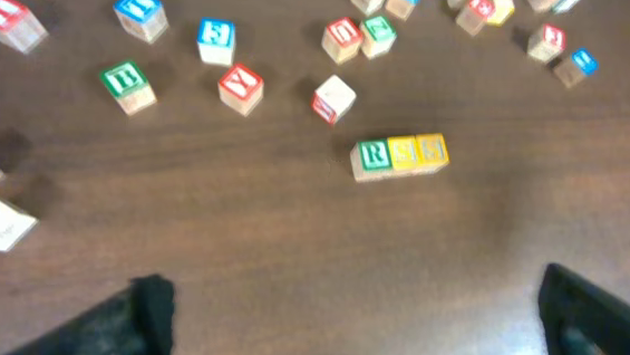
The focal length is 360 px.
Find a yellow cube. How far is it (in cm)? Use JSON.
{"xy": [429, 142], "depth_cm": 36.5}
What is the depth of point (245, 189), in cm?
33.8
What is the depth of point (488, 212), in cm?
38.8
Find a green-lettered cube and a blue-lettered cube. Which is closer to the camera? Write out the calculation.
Green-lettered cube: at (378, 30), depth ≈ 39.8 cm
Blue-lettered cube: at (216, 31), depth ≈ 35.2 cm
Compare the depths: 35.2 < 39.8
Closer to the camera: blue-lettered cube
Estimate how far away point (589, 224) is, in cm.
41.3
